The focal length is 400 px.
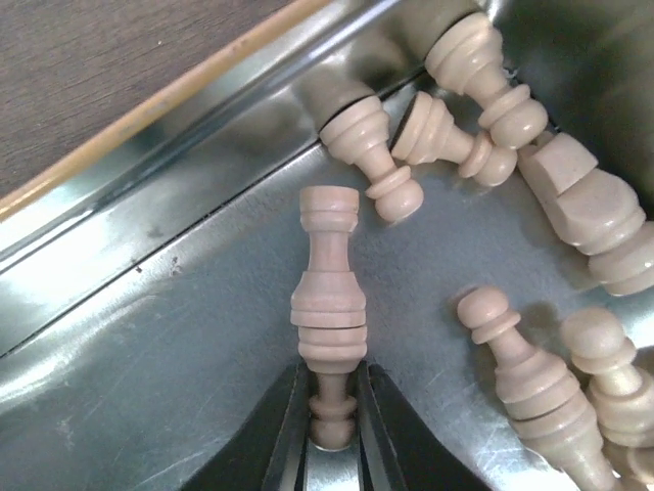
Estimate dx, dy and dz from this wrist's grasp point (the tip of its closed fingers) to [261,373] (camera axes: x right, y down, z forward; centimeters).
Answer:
(-1.8, -0.2, 0.6)

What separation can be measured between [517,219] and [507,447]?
5.5cm

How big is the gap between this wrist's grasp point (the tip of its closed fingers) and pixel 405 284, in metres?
0.031

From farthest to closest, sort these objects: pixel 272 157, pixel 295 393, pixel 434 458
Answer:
pixel 272 157 > pixel 295 393 > pixel 434 458

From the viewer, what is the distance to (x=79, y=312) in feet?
0.344

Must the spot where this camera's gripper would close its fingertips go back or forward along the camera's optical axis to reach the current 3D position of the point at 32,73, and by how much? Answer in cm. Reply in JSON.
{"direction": "forward", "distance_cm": 2.1}

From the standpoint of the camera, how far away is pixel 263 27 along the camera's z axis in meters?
0.051

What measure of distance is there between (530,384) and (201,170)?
0.263 feet

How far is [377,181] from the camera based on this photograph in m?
0.093

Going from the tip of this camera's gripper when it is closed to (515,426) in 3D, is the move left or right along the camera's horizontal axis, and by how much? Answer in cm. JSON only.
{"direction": "right", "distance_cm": 4.0}

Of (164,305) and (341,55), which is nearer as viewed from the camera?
(341,55)

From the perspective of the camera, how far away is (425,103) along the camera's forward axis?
0.087 m

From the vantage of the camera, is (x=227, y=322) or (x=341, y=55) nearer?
(x=341, y=55)

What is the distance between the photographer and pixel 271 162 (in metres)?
0.099

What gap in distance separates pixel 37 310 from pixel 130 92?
0.064m

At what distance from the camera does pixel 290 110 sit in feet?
0.261

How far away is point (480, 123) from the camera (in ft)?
0.284

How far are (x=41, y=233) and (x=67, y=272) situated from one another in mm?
24

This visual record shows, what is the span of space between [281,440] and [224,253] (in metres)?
0.055

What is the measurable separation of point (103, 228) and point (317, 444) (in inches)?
2.48

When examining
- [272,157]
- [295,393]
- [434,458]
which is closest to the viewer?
[434,458]

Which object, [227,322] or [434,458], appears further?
[227,322]

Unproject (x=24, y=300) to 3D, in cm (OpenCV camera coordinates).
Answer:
(-6.3, 1.1, 8.2)

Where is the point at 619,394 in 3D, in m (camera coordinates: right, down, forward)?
(0.060, 0.030, 0.080)

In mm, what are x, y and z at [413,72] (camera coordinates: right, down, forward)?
(21, -41, 94)

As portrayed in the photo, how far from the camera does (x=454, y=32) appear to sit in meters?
0.081

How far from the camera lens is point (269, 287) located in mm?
102
